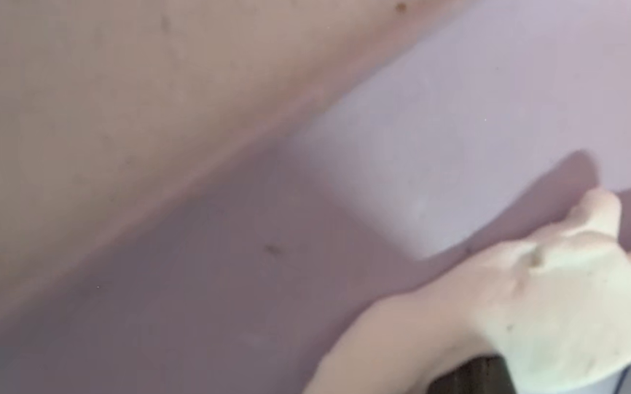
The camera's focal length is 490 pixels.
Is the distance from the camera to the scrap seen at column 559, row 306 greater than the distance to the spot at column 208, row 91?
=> yes
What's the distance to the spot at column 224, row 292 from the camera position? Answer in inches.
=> 3 inches
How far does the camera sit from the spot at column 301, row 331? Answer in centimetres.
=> 9 centimetres
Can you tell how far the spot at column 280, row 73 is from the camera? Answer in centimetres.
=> 7 centimetres
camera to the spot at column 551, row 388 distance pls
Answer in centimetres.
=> 10 centimetres
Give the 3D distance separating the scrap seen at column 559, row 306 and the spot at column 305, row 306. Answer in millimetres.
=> 50 millimetres
